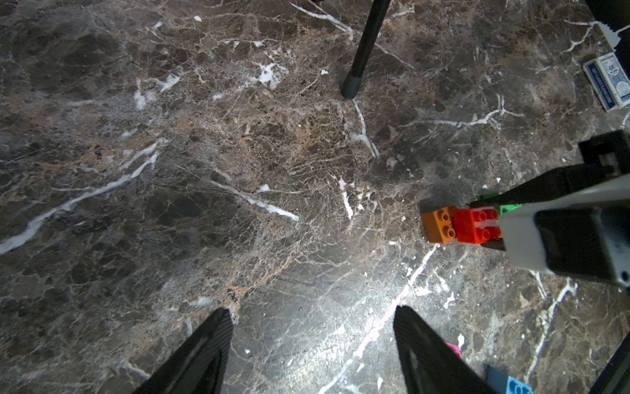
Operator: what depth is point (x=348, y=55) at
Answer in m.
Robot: Approximately 0.263 metres.
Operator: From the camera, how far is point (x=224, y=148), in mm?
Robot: Approximately 203 millimetres.
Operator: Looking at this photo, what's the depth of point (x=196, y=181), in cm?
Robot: Approximately 19.2 centimetres.
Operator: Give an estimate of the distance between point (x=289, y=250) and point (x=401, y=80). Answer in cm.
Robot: Approximately 23.9 centimetres.
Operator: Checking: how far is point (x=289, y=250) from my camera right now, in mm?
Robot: Approximately 201 millimetres.
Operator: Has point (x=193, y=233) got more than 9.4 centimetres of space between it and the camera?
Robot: Yes.
